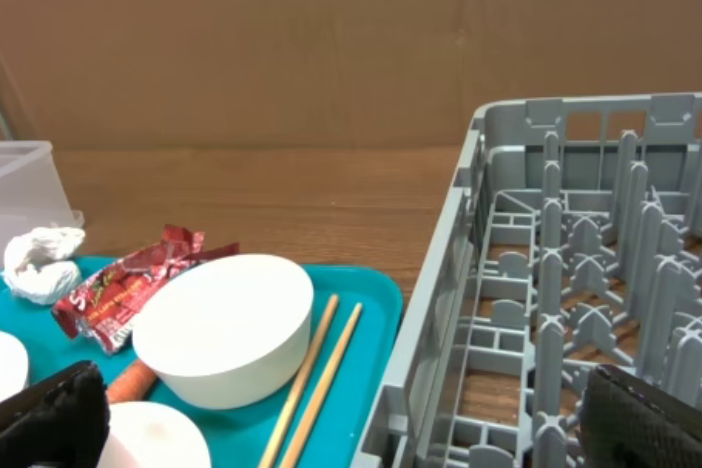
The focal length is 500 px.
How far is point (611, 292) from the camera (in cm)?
33.3
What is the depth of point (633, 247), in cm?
34.4
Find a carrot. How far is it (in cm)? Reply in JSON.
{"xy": [133, 383], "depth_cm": 32.3}
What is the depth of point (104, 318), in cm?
39.1
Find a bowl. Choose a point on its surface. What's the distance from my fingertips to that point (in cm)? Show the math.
Where the fingertips would meet: pixel (341, 390), depth ≈ 9.5 cm
Bowl: pixel (221, 329), depth ≈ 32.9 cm
Ahead = object depth − fingertip depth = 32.9 − 9.5 = 23.4 cm
Right of the fingertips ≈ -8.0 cm
Down from the fingertips ≈ 4.6 cm
Total distance = √(ahead² + right² + down²) = √(23.4² + (-8.0)² + 4.6²) = 25.2 cm
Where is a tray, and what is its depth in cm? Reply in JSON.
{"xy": [239, 427], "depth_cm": 30.3}
